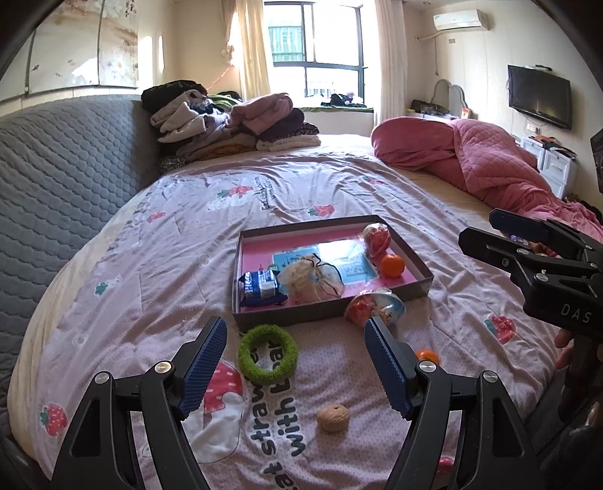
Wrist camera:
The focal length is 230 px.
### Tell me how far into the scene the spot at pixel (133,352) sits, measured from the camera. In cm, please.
25.0 cm

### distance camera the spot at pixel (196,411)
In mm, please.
203 mm

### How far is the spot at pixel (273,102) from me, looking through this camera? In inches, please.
43.3 in

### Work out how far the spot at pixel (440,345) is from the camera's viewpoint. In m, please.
0.254 m

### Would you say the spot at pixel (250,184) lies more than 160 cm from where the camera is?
Nope

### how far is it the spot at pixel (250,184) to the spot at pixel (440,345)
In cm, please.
69.3 cm

